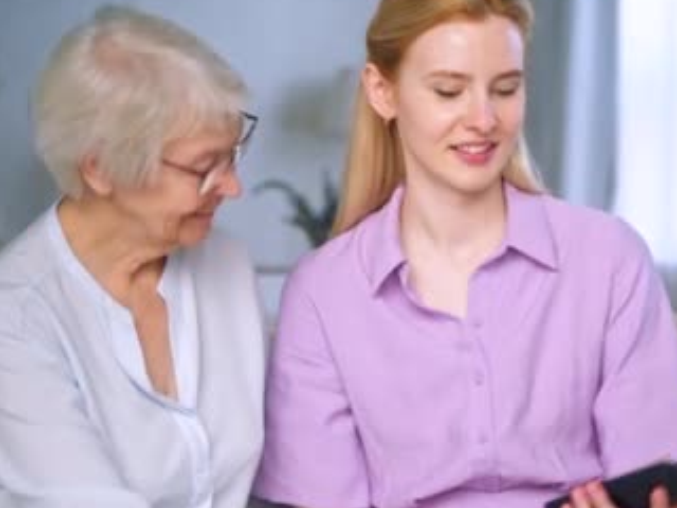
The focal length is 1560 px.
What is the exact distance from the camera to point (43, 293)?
1.67 m

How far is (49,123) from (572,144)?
4900 millimetres

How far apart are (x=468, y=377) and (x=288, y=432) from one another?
0.72 feet

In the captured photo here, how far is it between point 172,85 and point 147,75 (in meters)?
0.03

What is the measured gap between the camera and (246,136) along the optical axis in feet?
5.74

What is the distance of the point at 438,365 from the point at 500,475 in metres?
0.14

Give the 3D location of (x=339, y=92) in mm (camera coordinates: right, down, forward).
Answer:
(4, -647, 6240)

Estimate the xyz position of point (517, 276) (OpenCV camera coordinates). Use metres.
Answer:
(0.21, 0.03, 1.79)

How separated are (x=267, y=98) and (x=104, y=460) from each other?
4.82m

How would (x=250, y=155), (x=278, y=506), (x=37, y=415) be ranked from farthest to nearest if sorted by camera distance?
1. (x=250, y=155)
2. (x=278, y=506)
3. (x=37, y=415)

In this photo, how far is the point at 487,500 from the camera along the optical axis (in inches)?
69.2

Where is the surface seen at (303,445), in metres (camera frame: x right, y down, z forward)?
(-0.04, 0.22, 1.79)

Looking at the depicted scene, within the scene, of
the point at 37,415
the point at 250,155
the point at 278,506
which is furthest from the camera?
the point at 250,155

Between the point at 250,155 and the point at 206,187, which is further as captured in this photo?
the point at 250,155

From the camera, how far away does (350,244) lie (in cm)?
186

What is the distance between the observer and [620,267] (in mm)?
1773

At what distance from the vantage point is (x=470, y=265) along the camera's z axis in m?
1.82

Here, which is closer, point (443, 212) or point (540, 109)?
point (443, 212)

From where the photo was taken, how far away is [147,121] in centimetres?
163

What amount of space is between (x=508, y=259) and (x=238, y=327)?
0.32 metres

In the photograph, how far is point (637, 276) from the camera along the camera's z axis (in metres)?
1.77

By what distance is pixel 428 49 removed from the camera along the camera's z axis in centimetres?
174

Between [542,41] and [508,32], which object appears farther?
[542,41]
